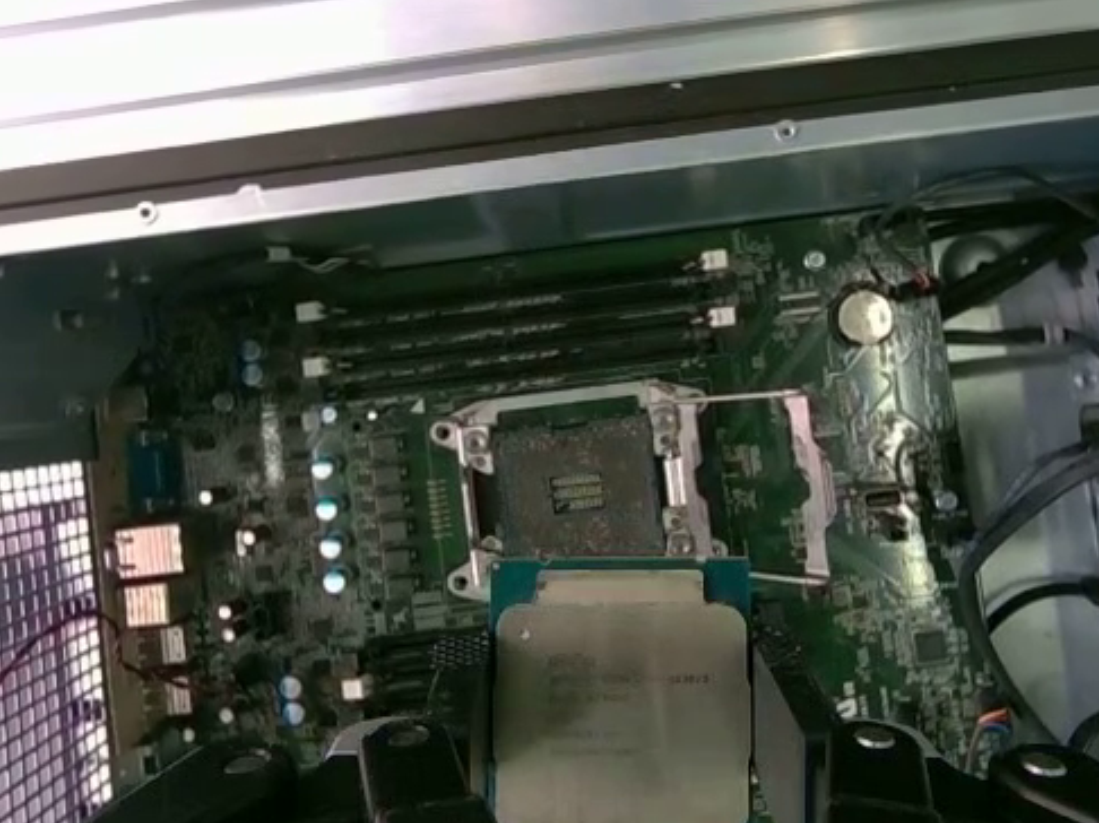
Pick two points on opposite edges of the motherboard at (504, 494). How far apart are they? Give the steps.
Actual size ≈ 30.4 cm
Edge pixels: (129, 501), (958, 486)
Size in pixels = √((958 - 129)² + (501 - 486)²) = 829 px
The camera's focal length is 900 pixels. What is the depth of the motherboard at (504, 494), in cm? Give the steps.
Distance = focal length × actual size / size in pixels = 900 × 30.4 / 829 = 33.0 cm
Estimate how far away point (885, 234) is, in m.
0.337
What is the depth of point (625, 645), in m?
0.155
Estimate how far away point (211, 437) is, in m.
0.336
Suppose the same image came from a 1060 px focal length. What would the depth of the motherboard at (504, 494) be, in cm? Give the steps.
Distance = focal length × actual size / size in pixels = 1060 × 30.4 / 829 = 38.9 cm
